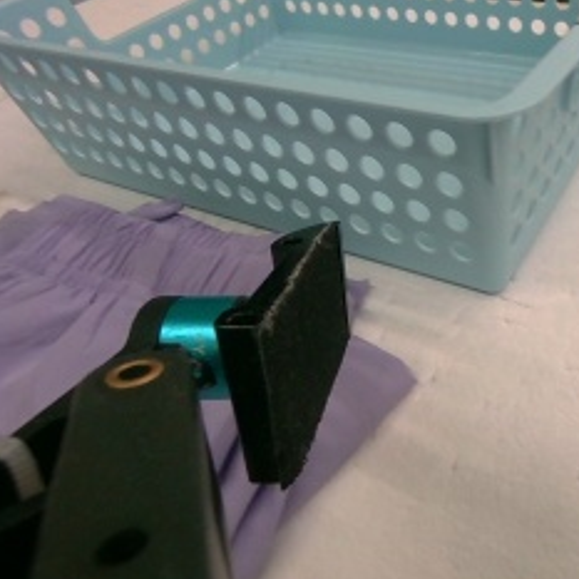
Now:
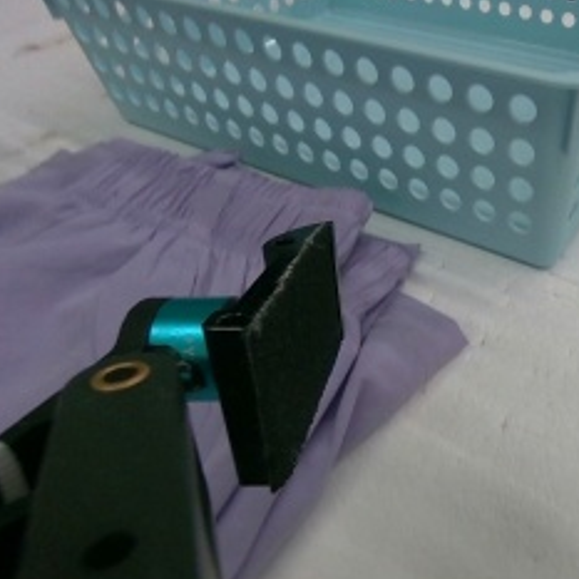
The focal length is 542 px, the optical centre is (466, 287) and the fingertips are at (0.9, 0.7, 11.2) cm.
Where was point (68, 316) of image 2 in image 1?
[7, 394]
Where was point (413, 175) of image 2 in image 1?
[352, 211]
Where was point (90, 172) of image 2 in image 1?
[29, 238]
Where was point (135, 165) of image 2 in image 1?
[73, 226]
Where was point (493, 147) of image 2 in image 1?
[422, 182]
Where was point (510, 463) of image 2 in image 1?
[460, 507]
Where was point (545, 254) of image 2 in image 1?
[493, 280]
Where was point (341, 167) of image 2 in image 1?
[283, 207]
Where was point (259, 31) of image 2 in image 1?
[179, 82]
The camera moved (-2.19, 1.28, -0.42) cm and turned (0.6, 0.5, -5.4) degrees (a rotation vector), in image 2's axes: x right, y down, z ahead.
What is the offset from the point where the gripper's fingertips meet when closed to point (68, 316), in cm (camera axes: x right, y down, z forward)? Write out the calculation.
Match in image 1: (7, 394)
Lens distortion: small
Without the rotation = (7, 394) rotated by (-0.6, -0.5, 5.4) degrees = (-10, 356)
Parallax in x = -10 − 68 = -78 px
Pixels from centre = -10 − 466 = -476 px
Depth = (focal length × move right − pixels from centre × move ahead) / parallax = (542 × (-2.19) − (-476) × (-0.42)) / (-78) = (-1186.98 − 199.92) / (-78) = -1386.9 / (-78) = 17.8 cm
Right of the camera = (x − centre x) × depth / focal length = (68 − 466) × 17.8 / 542 = -13.1 cm
Down from the camera = (y − centre y) × depth / focal length = (316 − 287) × 17.8 / 542 = 1.0 cm
From the fingertips = (right, down, depth) − fingertips = (-13.1, 1.0, 17.8) − (0.9, 0.7, 11.2) = (-14.0, 0.3, 6.6) cm
Between the fingers? no
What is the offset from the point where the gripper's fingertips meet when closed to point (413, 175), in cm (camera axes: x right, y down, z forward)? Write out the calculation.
Match in image 1: (352, 211)
Lens distortion: small
Without the rotation = (352, 211) rotated by (-0.6, -0.5, 5.4) degrees = (355, 206)
Parallax in x = 355 − 413 = -58 px
Pixels from centre = 355 − 466 = -111 px
Depth = (focal length × move right − pixels from centre × move ahead) / parallax = (542 × (-2.19) − (-111) × (-0.42)) / (-58) = (-1186.98 − 46.62) / (-58) = -1233.6 / (-58) = 21.3 cm
Right of the camera = (x − centre x) × depth / focal length = (413 − 466) × 21.3 / 542 = -2.1 cm
Down from the camera = (y − centre y) × depth / focal length = (175 − 287) × 21.3 / 542 = -4.4 cm
From the fingertips = (right, down, depth) − fingertips = (-2.1, -4.4, 21.3) − (0.9, 0.7, 11.2) = (-3.0, -5.1, 10.1) cm
Between the fingers? no
